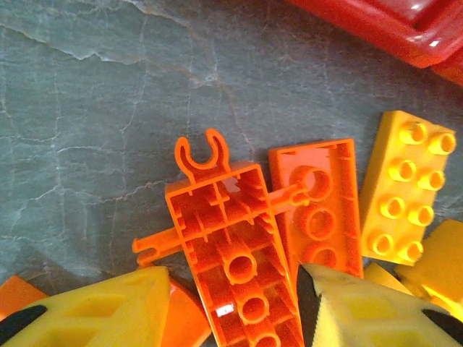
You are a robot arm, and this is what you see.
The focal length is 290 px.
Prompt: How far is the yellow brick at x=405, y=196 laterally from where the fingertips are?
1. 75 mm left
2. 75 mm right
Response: 2

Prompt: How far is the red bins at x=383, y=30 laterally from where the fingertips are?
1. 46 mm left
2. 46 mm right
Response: 2

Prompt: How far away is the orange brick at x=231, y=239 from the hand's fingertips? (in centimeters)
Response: 1.3 cm

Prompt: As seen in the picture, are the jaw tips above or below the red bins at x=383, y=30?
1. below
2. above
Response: 1

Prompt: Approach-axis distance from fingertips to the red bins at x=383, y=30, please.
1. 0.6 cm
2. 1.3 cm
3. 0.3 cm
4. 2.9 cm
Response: 4

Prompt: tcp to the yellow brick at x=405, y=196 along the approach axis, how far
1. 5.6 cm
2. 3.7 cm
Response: 2

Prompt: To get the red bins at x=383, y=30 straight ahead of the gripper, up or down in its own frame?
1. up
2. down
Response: 1

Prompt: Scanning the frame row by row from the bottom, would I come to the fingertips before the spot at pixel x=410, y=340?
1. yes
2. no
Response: 2

